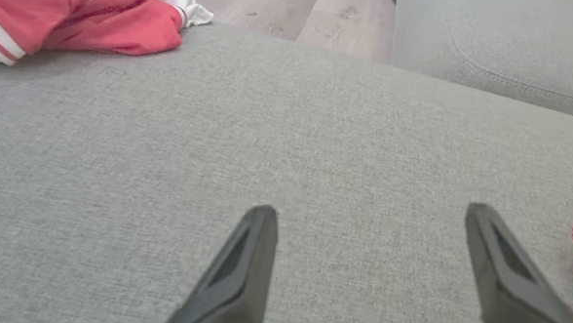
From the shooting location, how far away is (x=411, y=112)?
1.188 feet

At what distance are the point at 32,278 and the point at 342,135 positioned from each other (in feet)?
0.619

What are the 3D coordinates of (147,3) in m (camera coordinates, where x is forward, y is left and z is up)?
(0.402, 0.107, 0.124)

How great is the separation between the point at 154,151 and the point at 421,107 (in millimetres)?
204

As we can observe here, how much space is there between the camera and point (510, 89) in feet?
1.884

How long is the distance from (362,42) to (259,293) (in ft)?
4.541

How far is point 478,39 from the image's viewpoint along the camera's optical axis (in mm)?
632

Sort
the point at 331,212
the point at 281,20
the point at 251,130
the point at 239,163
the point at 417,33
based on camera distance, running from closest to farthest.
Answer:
the point at 331,212, the point at 239,163, the point at 251,130, the point at 417,33, the point at 281,20

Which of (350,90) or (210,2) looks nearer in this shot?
(350,90)

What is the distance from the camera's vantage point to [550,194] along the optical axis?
0.962ft

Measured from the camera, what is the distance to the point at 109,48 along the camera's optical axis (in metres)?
0.366

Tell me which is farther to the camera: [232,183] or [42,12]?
[42,12]

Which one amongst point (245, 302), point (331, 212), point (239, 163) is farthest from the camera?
point (239, 163)

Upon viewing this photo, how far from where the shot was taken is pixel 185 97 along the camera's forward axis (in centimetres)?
33.1

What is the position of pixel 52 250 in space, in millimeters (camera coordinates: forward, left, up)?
(224, 101, -39)

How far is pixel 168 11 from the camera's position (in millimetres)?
407

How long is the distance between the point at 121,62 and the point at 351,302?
244mm

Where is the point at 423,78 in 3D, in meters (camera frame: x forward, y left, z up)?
(0.433, -0.127, 0.077)

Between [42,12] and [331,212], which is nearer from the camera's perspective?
[331,212]

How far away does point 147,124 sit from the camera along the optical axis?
0.302m

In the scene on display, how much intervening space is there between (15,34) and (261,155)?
6.85 inches

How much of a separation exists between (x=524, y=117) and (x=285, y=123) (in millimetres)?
223

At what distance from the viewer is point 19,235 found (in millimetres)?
230
